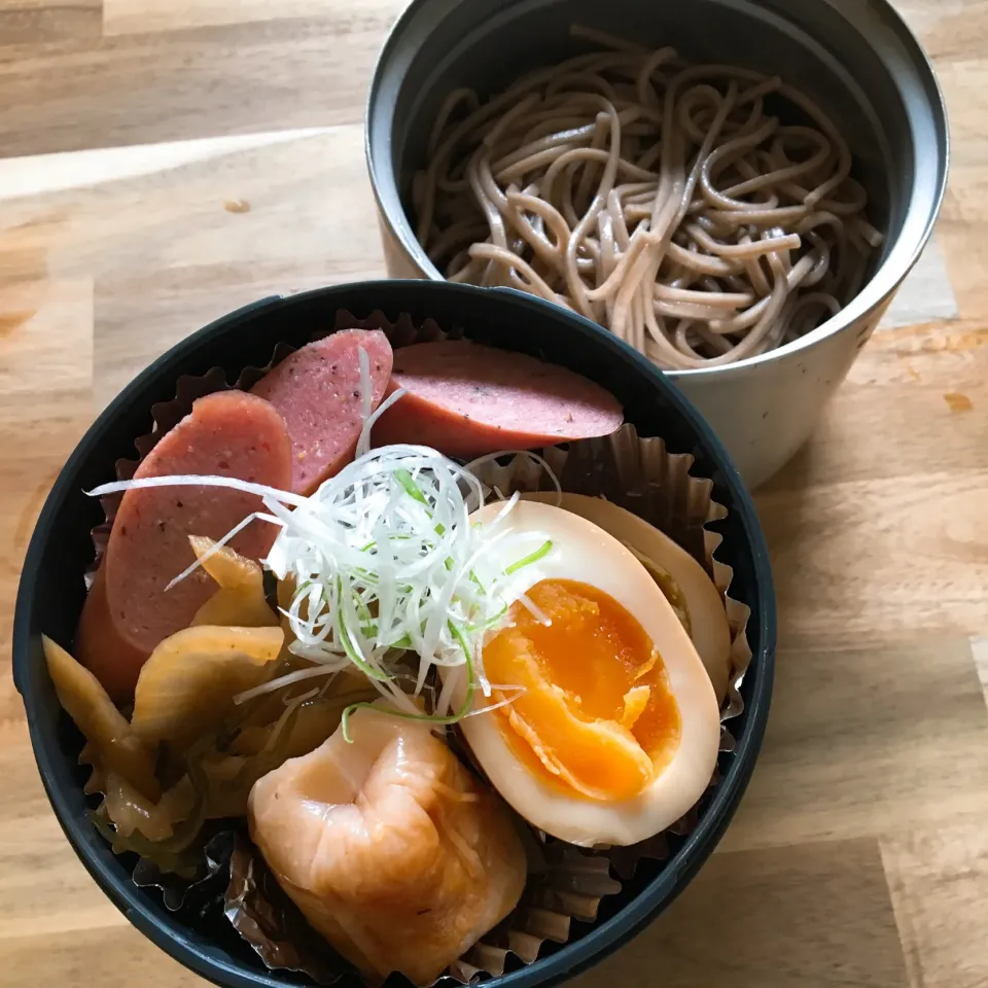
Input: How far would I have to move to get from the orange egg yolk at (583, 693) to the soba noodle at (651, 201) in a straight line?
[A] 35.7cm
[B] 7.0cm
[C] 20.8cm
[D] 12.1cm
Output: [D]
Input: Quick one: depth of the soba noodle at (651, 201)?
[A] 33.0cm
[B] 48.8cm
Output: [A]
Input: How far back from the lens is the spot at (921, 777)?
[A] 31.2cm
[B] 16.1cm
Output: [A]
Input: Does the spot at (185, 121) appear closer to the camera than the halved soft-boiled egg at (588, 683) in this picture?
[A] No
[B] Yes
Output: [A]
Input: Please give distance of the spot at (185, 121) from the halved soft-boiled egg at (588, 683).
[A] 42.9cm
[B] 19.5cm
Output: [B]
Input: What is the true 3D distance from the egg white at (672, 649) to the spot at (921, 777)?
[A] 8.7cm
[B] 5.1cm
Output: [A]
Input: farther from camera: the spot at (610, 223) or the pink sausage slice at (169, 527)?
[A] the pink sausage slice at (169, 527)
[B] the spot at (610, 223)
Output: [B]
